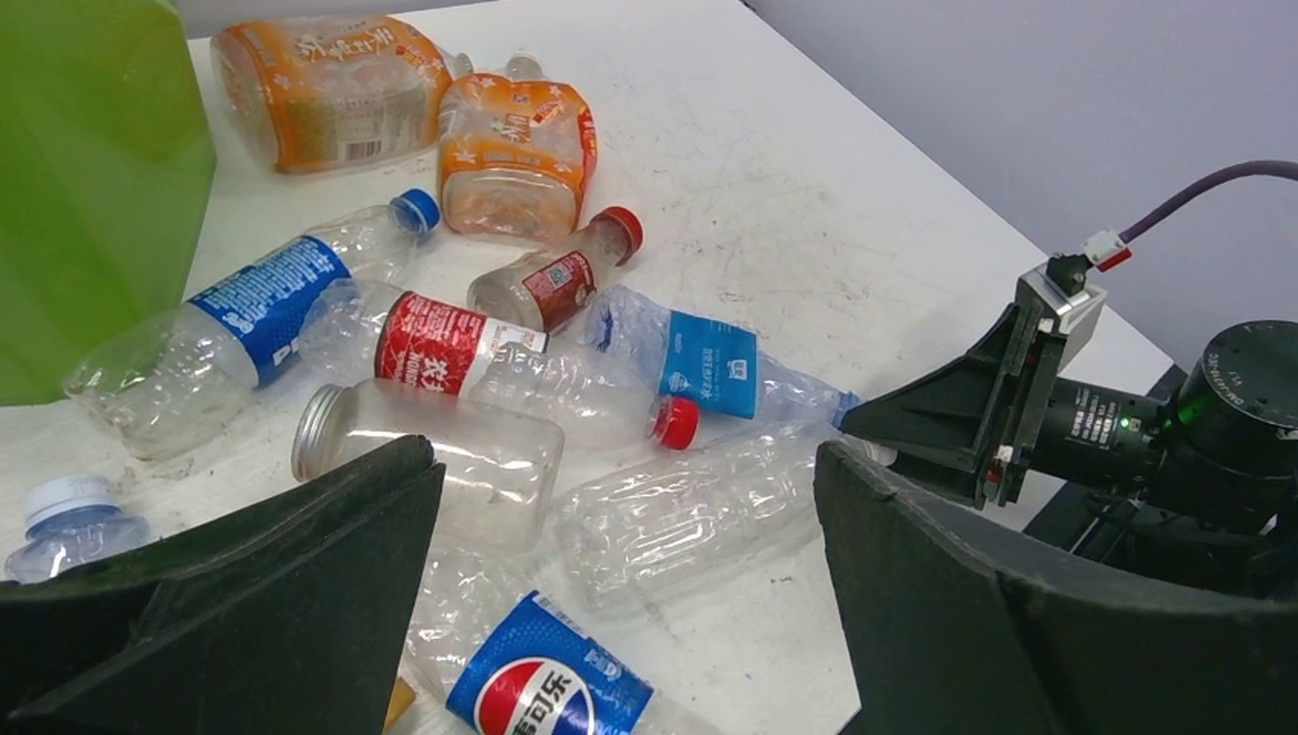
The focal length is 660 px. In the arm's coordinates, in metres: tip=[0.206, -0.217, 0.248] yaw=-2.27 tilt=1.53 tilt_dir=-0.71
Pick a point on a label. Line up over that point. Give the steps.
Label: at (542, 685)
Spot straight below the gripper: (528, 660)
Error right in the picture ≈ 0.007 m
Error up in the picture ≈ -0.010 m
Picture right, in the arm's axes = (cos(yaw), sin(yaw)) = (cos(-2.27), sin(-2.27)) = (-0.644, -0.765)
Picture up, in the arm's axes = (-sin(yaw), cos(yaw)) = (0.765, -0.644)
Move = error right × picture right + error up × picture up = 0.007 × (-0.644, -0.765) + (-0.010) × (0.765, -0.644) = (-0.012, 0.001) m
Target = tip + move = (0.206, -0.217) + (-0.012, 0.001) = (0.194, -0.216) m
Length of the move = √((-0.012)² + 0.001²) = 0.012 m
Lined up before the move (within 0.02 m)? 0.012 < 0.02, so yes
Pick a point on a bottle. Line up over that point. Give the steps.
Bottle: at (164, 382)
Spot straight below the gripper: (528, 660)
Error right in the picture ≈ -0.198 m
Error up in the picture ≈ 0.117 m
Picture right, in the arm's axes = (cos(yaw), sin(yaw)) = (cos(-2.27), sin(-2.27)) = (-0.644, -0.765)
Picture up, in the arm's axes = (-sin(yaw), cos(yaw)) = (0.765, -0.644)
Move = error right × picture right + error up × picture up = -0.198 × (-0.644, -0.765) + 0.117 × (0.765, -0.644) = (0.217, 0.076) m
Target = tip + move = (0.206, -0.217) + (0.217, 0.076) = (0.423, -0.141) m
Length of the move = √(0.217² + 0.076²) = 0.230 m
Lined up before the move (within 0.02 m)? 0.230 ≥ 0.02, so no
